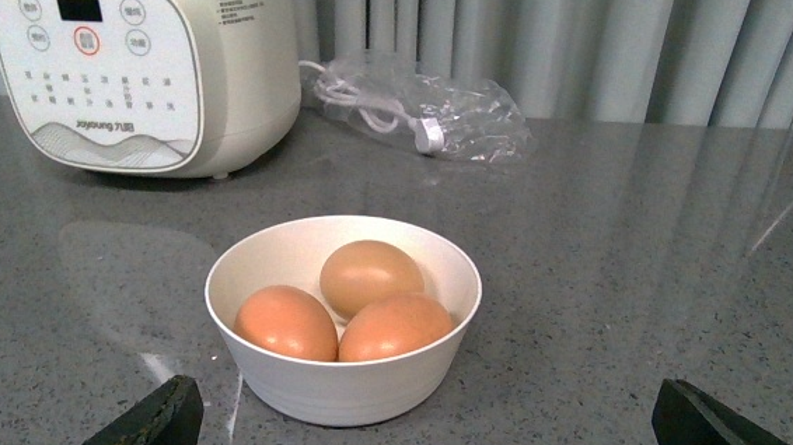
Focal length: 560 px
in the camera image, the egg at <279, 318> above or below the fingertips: Above
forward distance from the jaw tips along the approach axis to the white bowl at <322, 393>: 8.1 centimetres
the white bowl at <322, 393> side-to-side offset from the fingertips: 2.7 centimetres to the left
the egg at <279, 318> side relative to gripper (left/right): Left
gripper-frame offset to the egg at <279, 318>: 4.6 centimetres to the left / 6.2 centimetres down / 11.1 centimetres forward
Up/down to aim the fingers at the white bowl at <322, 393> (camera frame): Down
